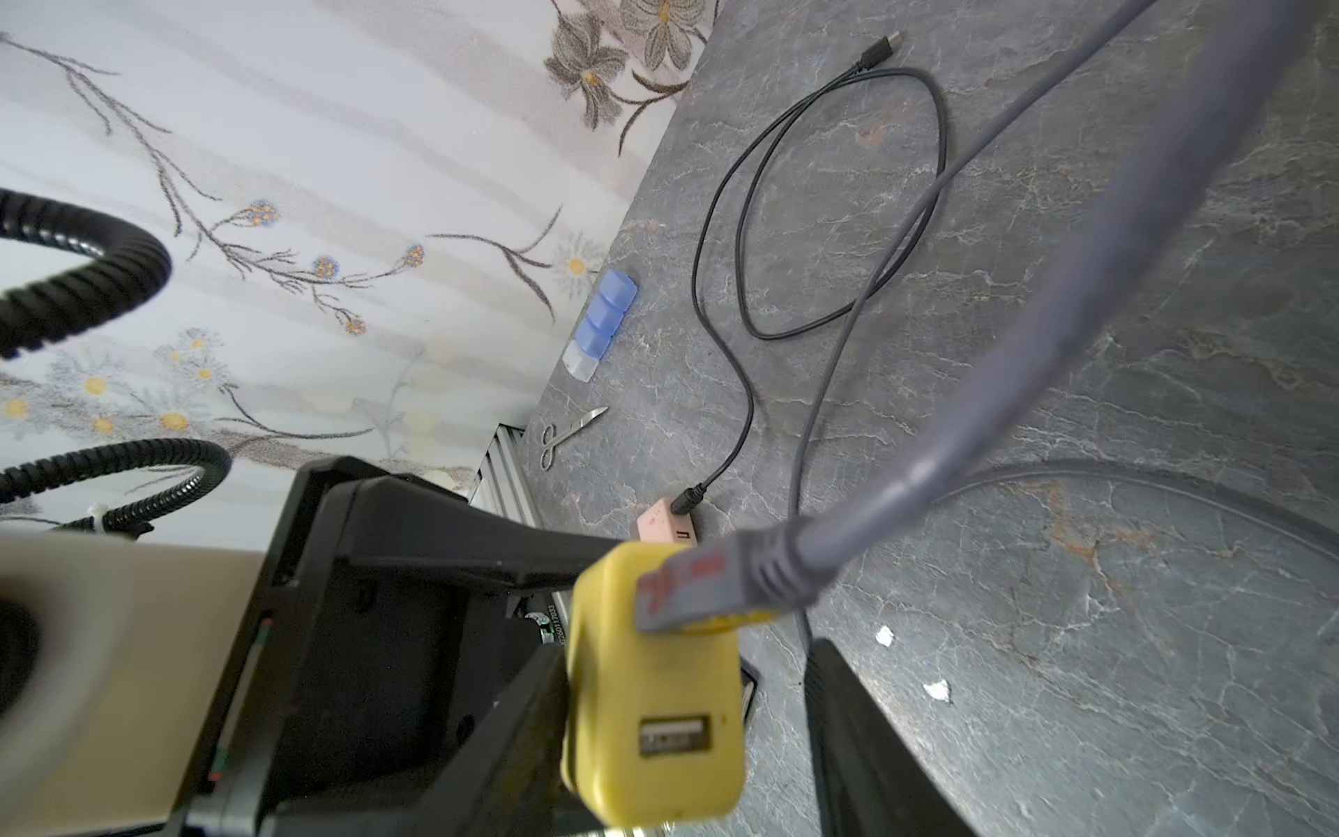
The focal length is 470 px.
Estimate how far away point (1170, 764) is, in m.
0.159
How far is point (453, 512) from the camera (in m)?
0.121
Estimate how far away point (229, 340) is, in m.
0.476
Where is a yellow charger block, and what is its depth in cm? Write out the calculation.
Pixel: (653, 748)
Opposite edges: (570, 685), (740, 685)
Span in pixels = 740 - 570 = 170 px
Actual span: about 3.3 cm
Depth = focal length * actual span / span in pixels = 470 * 3.3 / 170 = 9.1 cm
